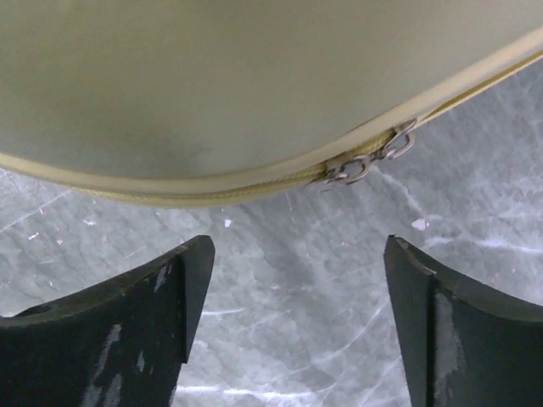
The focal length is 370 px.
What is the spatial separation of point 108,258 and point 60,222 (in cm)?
3.0

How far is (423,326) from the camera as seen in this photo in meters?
0.10

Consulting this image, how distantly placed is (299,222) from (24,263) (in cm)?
14.7

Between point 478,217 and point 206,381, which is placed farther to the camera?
point 478,217

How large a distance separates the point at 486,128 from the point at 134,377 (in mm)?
251

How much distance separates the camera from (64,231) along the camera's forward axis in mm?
207

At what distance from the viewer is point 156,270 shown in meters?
0.11

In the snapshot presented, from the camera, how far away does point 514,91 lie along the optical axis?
0.792ft

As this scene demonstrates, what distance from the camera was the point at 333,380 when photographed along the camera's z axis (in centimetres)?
22.6

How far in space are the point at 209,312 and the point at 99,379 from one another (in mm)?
142

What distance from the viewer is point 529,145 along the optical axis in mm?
243

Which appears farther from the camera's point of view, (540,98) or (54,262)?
(540,98)

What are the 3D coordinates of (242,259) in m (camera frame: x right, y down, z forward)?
(-0.016, 0.032, 0.218)

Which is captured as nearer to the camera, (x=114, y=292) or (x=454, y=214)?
(x=114, y=292)

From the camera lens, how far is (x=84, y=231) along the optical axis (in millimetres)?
208

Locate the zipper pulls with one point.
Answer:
[366, 161]

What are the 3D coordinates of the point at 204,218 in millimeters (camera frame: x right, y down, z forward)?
(-37, 8, 216)

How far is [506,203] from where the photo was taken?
0.24m
